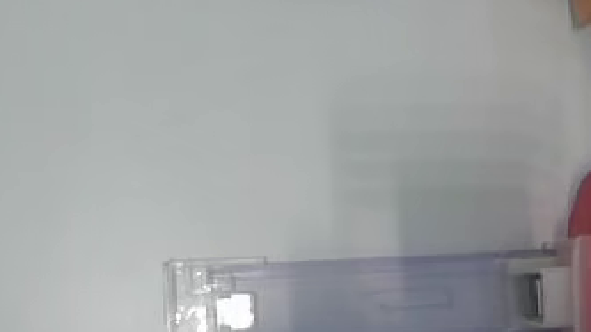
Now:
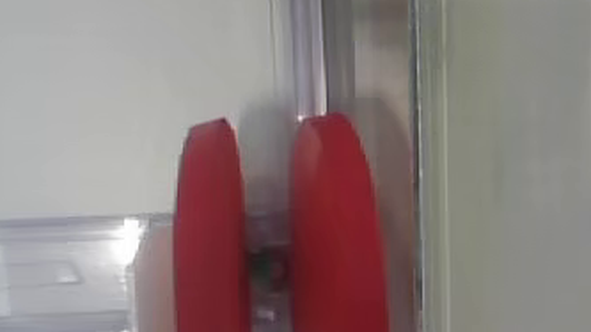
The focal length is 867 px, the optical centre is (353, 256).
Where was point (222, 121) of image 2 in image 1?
out of view
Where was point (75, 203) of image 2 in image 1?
[451, 242]
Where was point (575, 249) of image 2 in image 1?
out of view
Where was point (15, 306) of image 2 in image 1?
[404, 323]
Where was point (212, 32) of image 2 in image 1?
[554, 115]
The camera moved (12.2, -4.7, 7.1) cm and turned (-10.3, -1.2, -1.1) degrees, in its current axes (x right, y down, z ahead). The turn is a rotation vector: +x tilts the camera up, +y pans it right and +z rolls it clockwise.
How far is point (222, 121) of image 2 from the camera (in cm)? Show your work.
Same point in image 1: out of view, so can't triangulate
Depth by eye ≈ 19.3 cm
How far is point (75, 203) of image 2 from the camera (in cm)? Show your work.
Same point in image 1: (451, 242)
Lens distortion: small
With the camera's turn undone = (451, 242) rotated by (10.3, 1.2, 1.1) degrees = (473, 86)
Disparity in x = 473 - 75 = 398 px
Pixels from centre = 473 - 353 = 120 px
Depth = (focal length * move right - pixels from centre * move ahead) / disparity = (867 * 12.2 - 120 * 7.1) / 398 = (10577.4 - 852) / 398 = 9725.4 / 398 = 24.4 cm
